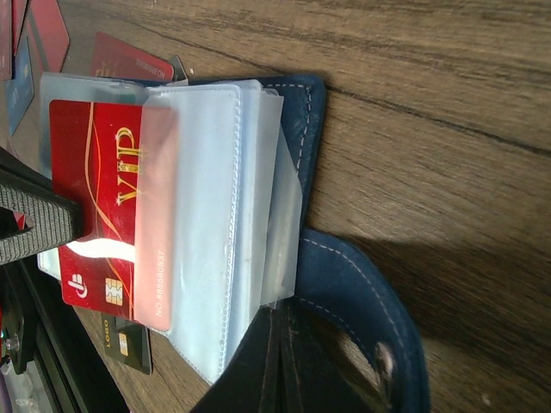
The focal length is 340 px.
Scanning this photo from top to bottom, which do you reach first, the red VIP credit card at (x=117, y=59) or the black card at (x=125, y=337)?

the red VIP credit card

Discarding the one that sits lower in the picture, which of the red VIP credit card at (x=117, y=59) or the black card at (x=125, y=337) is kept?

the red VIP credit card

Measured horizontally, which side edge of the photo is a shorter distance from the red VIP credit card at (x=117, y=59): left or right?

left

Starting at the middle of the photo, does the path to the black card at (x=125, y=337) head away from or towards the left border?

towards

